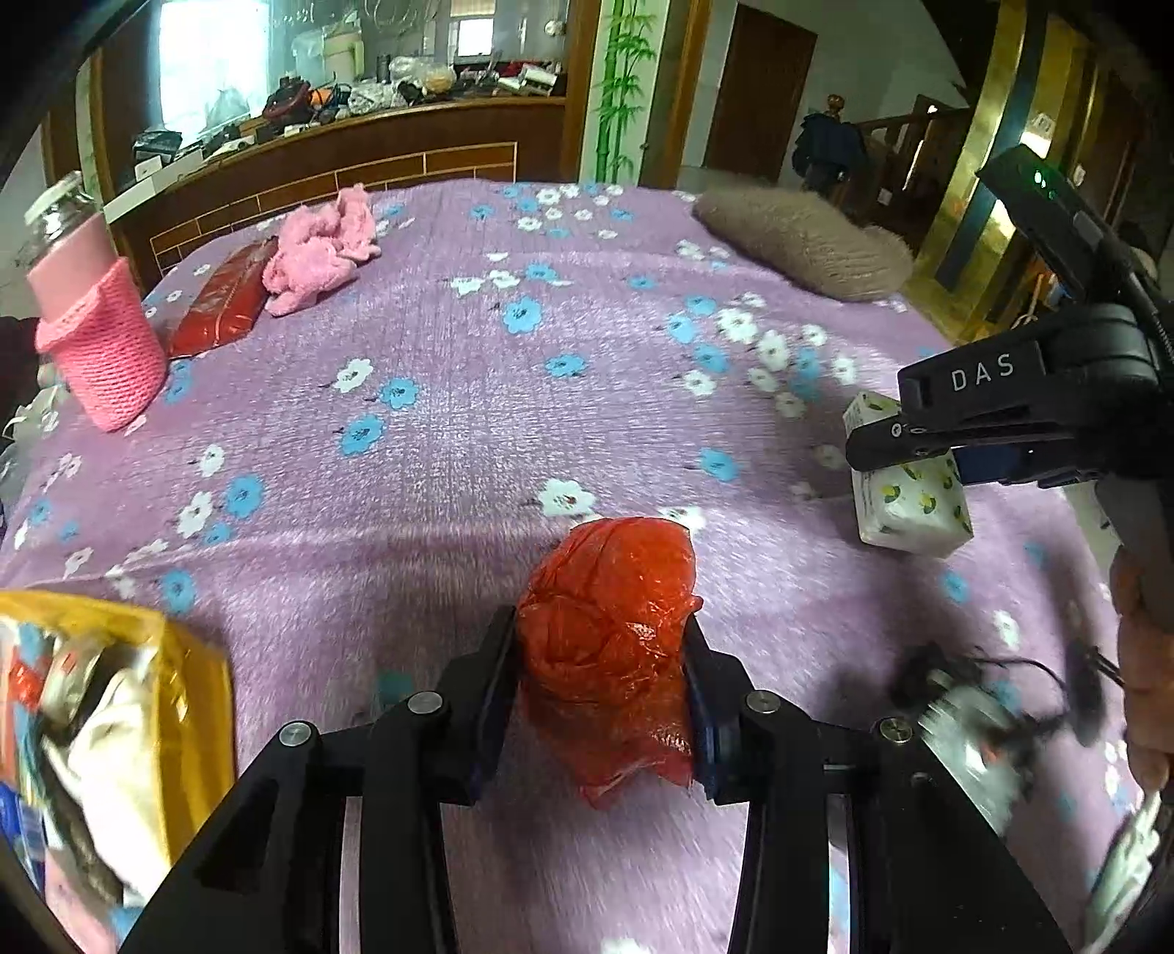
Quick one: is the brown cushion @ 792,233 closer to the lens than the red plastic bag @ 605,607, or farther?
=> Farther
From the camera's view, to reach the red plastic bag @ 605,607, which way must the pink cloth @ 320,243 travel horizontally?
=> Right
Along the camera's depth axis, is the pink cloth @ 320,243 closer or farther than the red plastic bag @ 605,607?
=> Farther
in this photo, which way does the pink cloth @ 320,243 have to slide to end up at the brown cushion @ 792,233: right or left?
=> Right
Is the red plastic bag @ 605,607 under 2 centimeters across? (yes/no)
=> No
